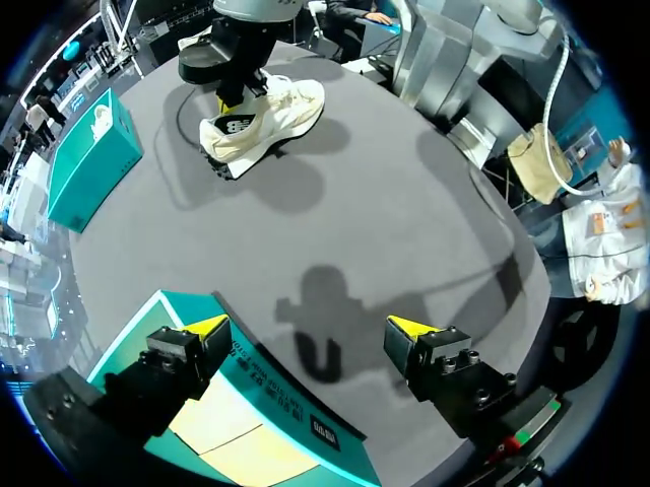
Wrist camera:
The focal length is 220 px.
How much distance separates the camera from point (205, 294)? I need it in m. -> It's about 0.283 m away.
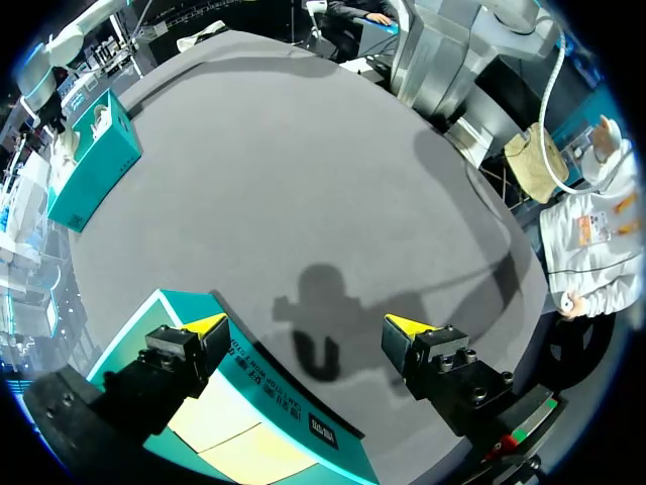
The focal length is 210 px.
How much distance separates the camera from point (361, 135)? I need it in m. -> It's about 0.401 m away.
